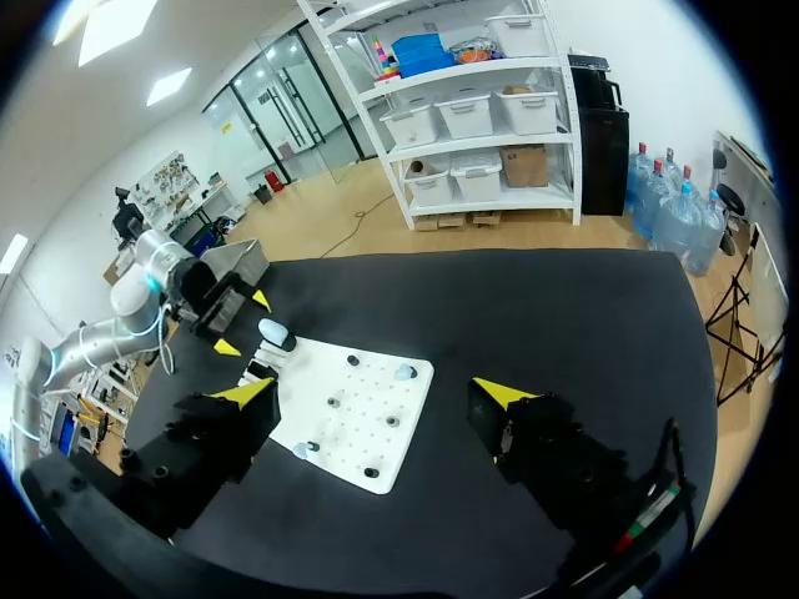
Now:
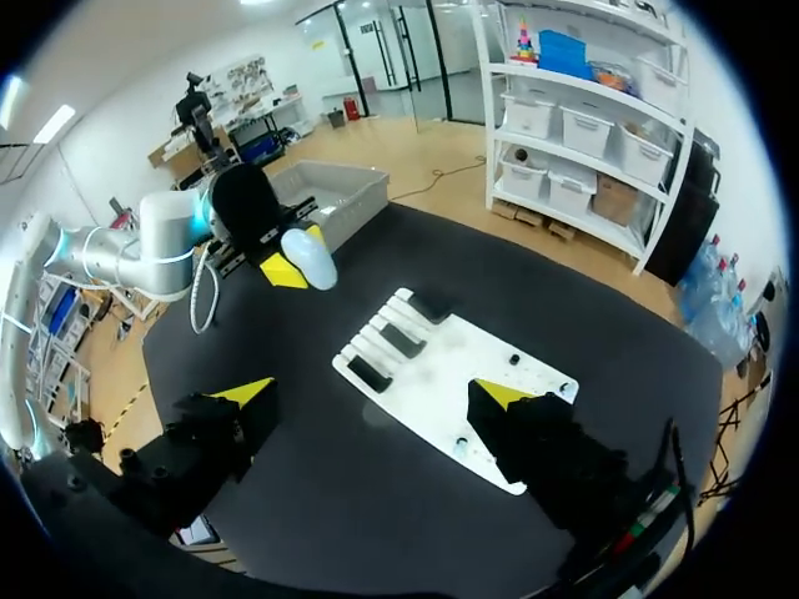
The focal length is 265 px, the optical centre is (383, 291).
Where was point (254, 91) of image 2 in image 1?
[181, 189]
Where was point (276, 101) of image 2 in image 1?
[204, 194]
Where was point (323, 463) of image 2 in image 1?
[233, 483]
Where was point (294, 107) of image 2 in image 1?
[222, 195]
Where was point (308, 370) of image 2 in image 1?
hidden
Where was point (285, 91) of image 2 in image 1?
[209, 181]
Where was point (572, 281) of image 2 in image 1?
[422, 263]
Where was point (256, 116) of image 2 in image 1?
[189, 214]
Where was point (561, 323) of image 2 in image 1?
[408, 308]
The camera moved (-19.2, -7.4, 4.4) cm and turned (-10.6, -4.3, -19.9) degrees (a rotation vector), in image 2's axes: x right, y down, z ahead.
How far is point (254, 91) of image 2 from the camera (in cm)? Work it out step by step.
Same point in image 1: (181, 189)
Lens distortion: too large to triangulate
Depth ≈ 275.7 cm
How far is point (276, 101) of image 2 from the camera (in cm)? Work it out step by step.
Same point in image 1: (204, 194)
Lens distortion: too large to triangulate
Depth ≈ 312.8 cm
